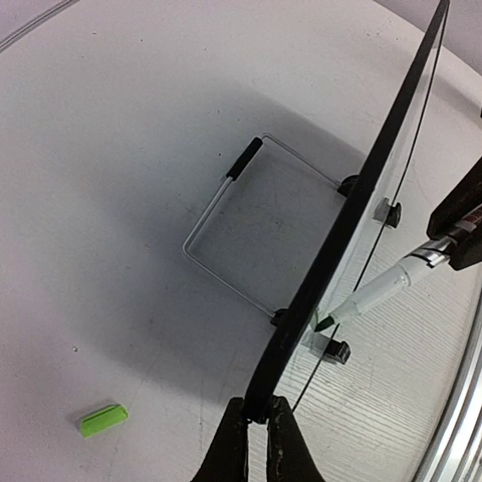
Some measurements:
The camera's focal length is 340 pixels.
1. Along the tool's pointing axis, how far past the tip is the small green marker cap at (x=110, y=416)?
8.1 centimetres in the pointing direction.
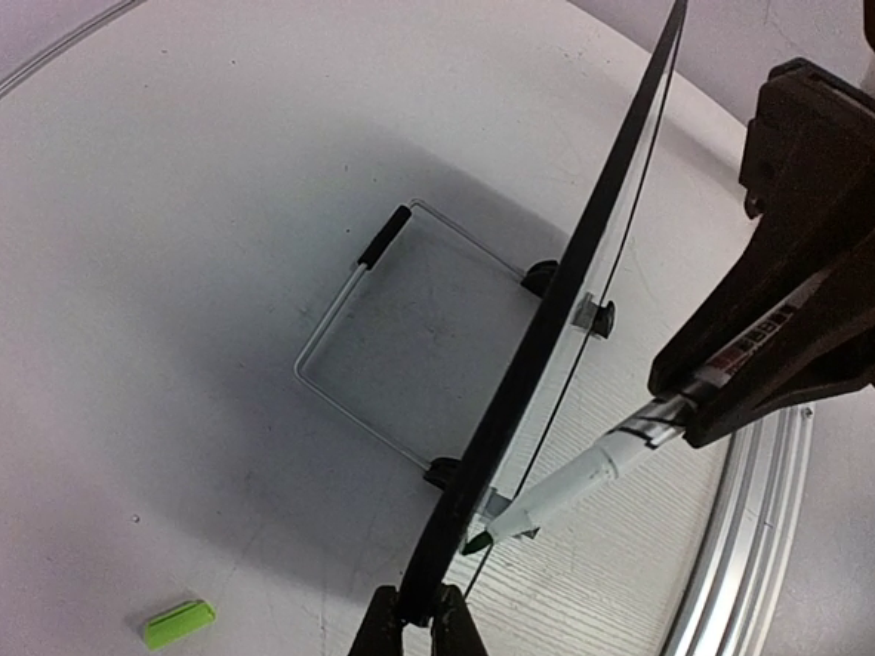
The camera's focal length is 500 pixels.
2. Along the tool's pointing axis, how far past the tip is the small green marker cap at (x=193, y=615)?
7.9 centimetres in the pointing direction.
